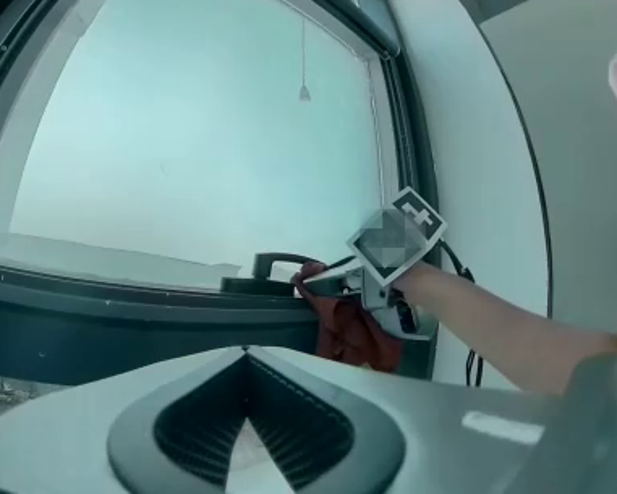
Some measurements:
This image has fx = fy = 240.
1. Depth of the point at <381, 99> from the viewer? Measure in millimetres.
I'd say 683 millimetres.
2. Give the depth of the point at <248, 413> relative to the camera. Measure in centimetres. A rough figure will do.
10 centimetres, roughly.
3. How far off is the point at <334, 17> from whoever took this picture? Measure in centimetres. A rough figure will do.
Depth: 53 centimetres.
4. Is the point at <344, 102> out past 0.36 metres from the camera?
Yes
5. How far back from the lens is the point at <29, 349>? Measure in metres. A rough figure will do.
0.12 metres, roughly.
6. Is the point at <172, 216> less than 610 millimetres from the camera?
Yes
